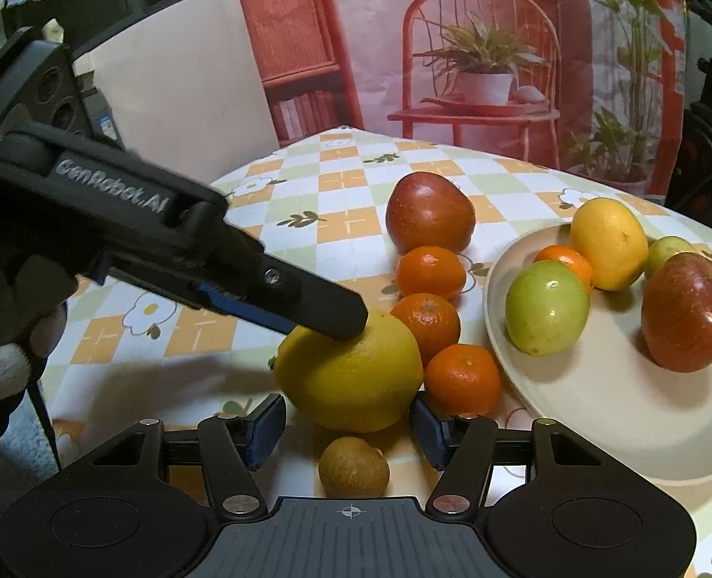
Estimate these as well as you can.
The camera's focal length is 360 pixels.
Looking through the camera, the spot at (162, 289) is about 14.5 cm away.
The spot at (262, 150) sits 113.7 cm from the camera.
The spot at (481, 374) lies at roughly 14.4 cm from the camera.
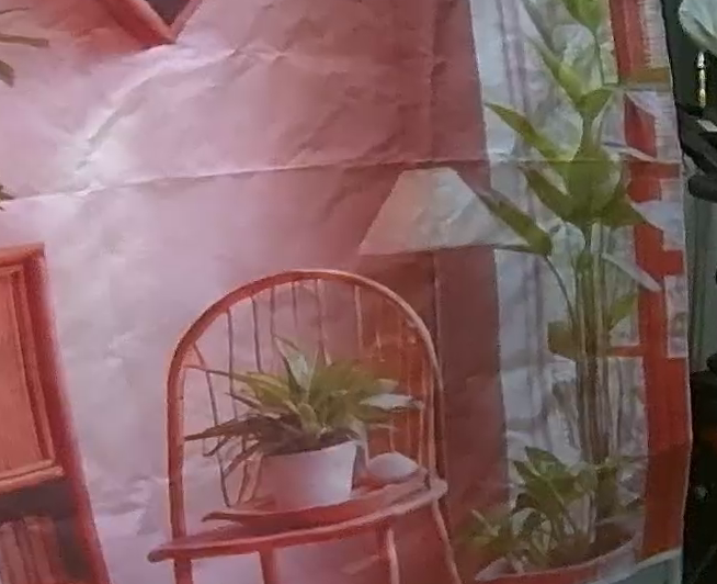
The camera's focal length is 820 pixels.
Looking through the camera, the spot at (601, 392) is about 132.6 cm away.
The spot at (192, 123) sits 106.1 cm from the camera.
The spot at (344, 338) lies at roughly 115.3 cm from the camera.
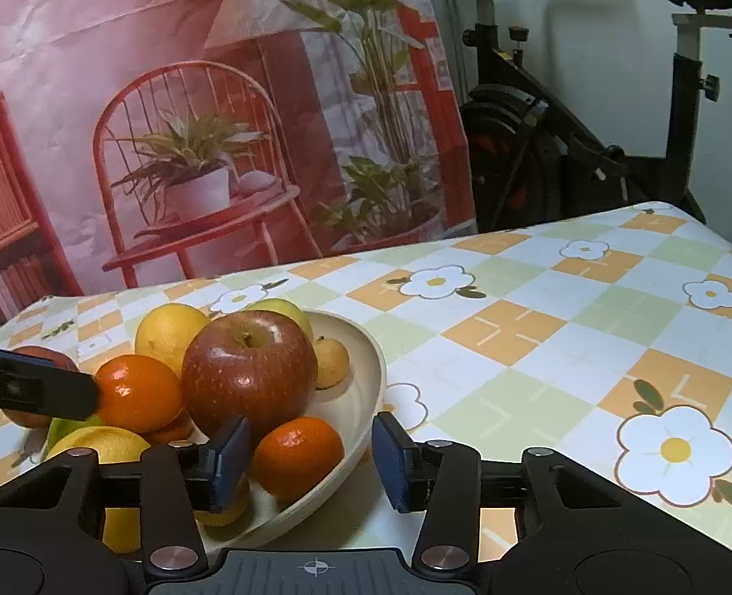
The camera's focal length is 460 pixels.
Looking through the camera, the spot at (613, 233) is about 35.2 cm away.
The spot at (35, 441) sits 25.6 cm from the camera.
The spot at (667, 83) lies at roughly 91.6 cm from the camera.
